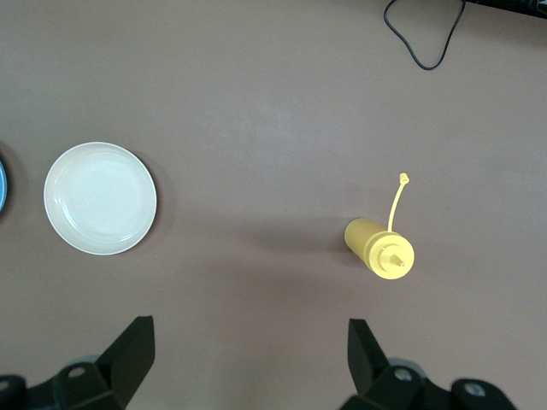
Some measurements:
depth at the spot at pixel (522, 143) ... 582 millimeters
the spot at pixel (460, 330) depth (from camera) ... 618 millimeters
distance camera to the spot at pixel (37, 161) ... 591 millimeters
z offset the spot at pixel (364, 94) from the spot at pixel (144, 372) ... 438 millimeters
the spot at pixel (259, 19) range from camera ... 564 millimeters
the spot at pixel (197, 329) depth from viewpoint ... 622 millimeters
the spot at pixel (37, 161) / the spot at pixel (460, 330) distance ... 840 millimeters
